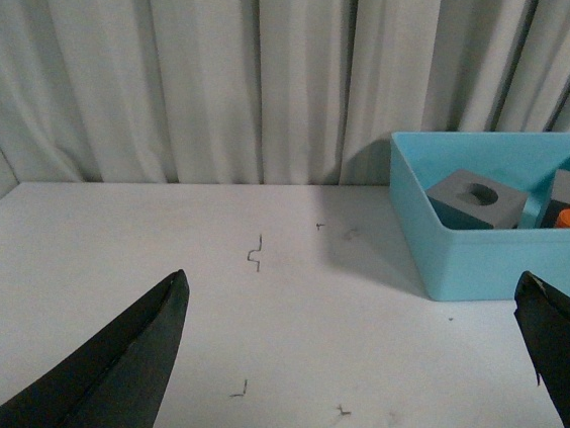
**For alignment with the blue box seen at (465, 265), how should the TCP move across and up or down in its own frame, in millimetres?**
right by 151 millimetres; down by 198 millimetres

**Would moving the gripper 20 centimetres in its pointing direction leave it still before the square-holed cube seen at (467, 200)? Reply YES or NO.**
YES

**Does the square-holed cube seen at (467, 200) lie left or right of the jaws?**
right

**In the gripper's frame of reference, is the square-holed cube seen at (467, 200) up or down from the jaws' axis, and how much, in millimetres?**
down by 172 millimetres

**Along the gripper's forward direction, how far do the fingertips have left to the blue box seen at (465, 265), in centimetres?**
23.6 centimetres

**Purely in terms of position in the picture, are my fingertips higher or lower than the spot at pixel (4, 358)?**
higher

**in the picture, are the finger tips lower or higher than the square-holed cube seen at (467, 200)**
lower

